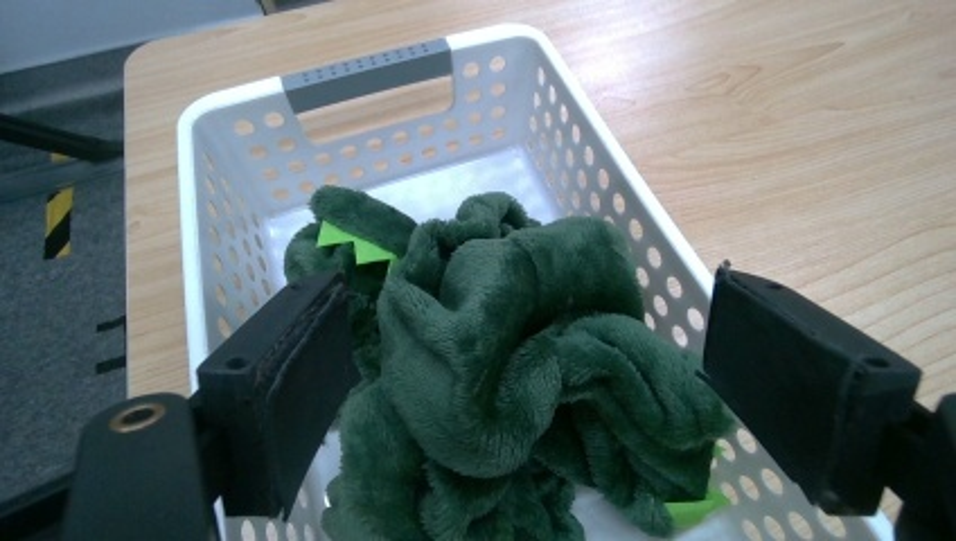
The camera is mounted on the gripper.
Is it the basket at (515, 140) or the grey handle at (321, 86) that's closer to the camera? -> The grey handle is the nearer one.
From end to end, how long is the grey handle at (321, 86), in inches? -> around 3.0 in
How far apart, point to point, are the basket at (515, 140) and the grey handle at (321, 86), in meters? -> Approximately 0.114 m.
